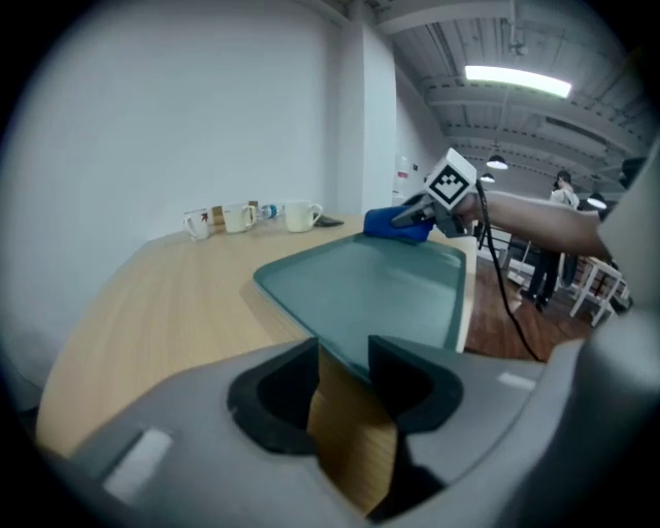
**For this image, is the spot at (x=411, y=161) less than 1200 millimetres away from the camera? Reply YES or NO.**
NO

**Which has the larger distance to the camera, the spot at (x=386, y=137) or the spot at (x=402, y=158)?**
The spot at (x=402, y=158).

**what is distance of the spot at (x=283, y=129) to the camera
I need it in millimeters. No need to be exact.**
Its depth is about 749 millimetres.

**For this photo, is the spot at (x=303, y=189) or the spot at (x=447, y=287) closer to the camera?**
Looks like the spot at (x=447, y=287).

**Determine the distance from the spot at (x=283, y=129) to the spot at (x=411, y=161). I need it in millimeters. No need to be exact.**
Best guess: 2223 millimetres.

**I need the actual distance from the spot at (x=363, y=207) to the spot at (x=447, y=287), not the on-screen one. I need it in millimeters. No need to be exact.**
That's roughly 1030 millimetres.

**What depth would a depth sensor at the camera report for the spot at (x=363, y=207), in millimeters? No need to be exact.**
It's about 1110 millimetres away.

